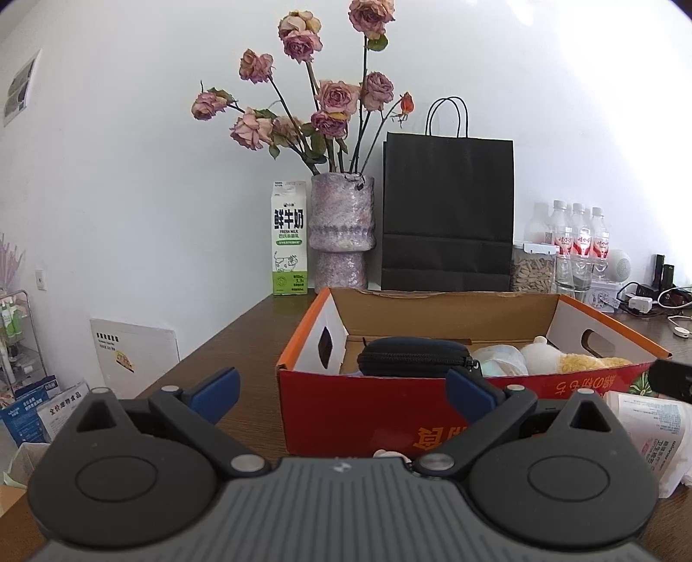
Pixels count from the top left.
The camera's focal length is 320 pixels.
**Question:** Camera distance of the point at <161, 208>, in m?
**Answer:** around 0.756 m

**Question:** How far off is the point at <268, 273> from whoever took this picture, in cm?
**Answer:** around 75.2 cm

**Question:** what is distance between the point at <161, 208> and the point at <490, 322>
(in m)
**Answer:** around 0.818 m

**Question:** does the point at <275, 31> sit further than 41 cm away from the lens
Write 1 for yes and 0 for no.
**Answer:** 1

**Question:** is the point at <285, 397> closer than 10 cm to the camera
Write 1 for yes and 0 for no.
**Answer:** 0

